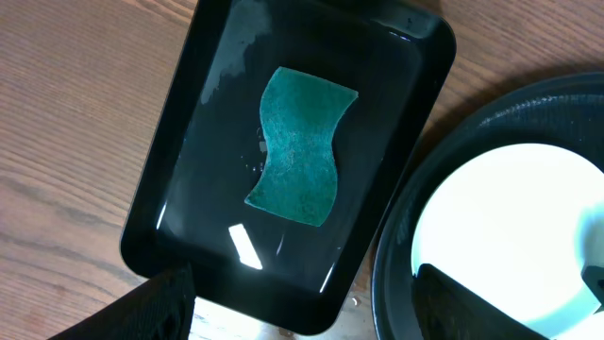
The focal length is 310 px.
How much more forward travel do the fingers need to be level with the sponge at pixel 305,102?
0.167 m
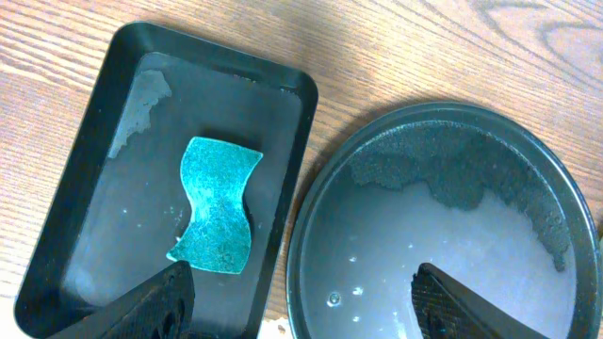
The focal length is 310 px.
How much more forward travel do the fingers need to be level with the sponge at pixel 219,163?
0.179 m
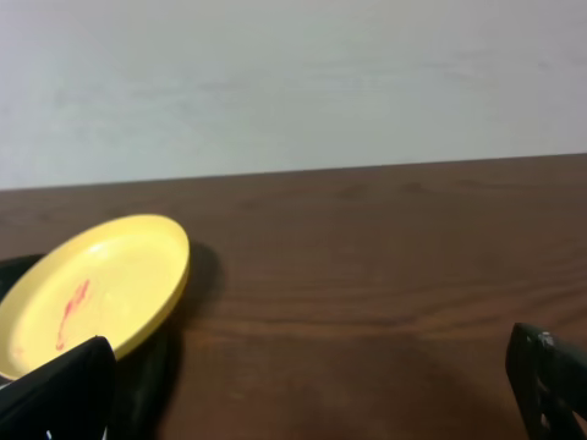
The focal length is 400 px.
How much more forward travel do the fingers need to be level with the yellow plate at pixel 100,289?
0.237 m
